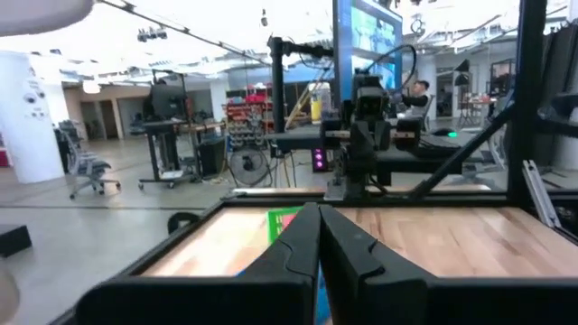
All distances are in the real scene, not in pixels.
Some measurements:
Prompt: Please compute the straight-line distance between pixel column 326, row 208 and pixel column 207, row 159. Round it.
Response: 13 feet.

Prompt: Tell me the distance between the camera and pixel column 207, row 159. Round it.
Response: 13 feet.

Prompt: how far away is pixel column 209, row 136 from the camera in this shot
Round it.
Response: 14 feet.

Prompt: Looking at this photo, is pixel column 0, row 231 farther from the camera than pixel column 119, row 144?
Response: No.

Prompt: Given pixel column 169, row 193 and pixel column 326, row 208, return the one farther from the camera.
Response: Pixel column 169, row 193.

